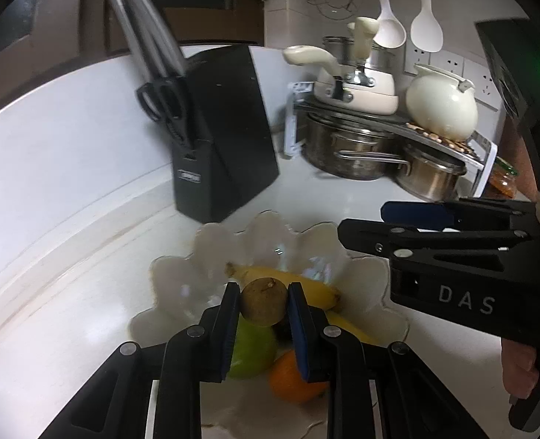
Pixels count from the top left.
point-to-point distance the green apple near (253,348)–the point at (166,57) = 25.6 cm.
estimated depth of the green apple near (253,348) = 13.1 cm.
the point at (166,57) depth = 15.9 cm.
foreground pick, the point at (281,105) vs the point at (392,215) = The point at (392,215).
